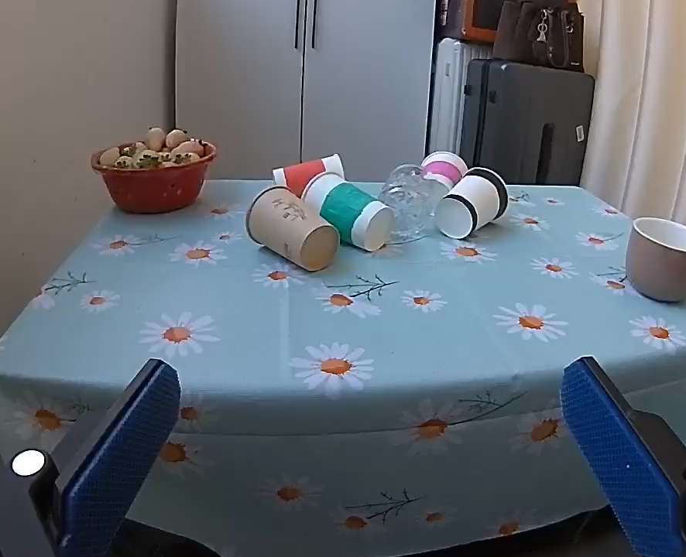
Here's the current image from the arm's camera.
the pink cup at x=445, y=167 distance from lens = 0.660 metres
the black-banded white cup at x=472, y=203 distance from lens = 0.563 metres
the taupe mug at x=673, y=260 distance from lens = 0.403 metres
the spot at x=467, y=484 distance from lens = 0.393 metres
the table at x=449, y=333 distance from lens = 0.397 metres
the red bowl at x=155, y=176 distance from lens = 0.572 metres
